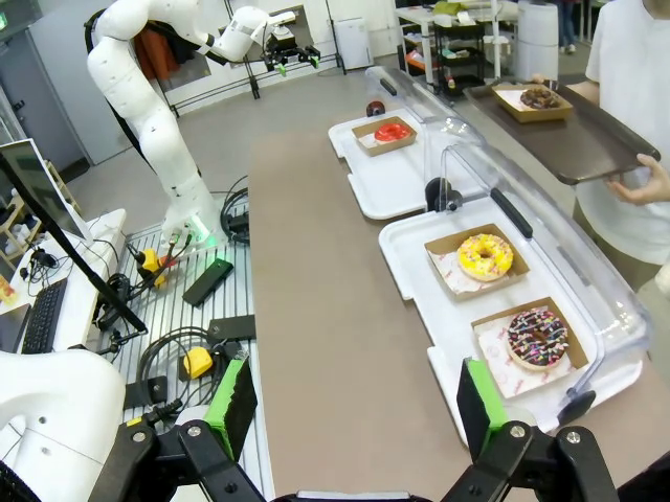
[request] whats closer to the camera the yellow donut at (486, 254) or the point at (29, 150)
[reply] the yellow donut at (486, 254)
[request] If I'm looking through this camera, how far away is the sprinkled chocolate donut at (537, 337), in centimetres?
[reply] about 48.1 cm
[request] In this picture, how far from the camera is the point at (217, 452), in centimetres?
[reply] about 8.7 cm
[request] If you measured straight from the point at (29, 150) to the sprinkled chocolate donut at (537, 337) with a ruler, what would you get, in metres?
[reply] about 1.183 m
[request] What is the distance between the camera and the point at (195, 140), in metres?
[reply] about 3.335 m
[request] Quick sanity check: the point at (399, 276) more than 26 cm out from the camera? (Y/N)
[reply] Y
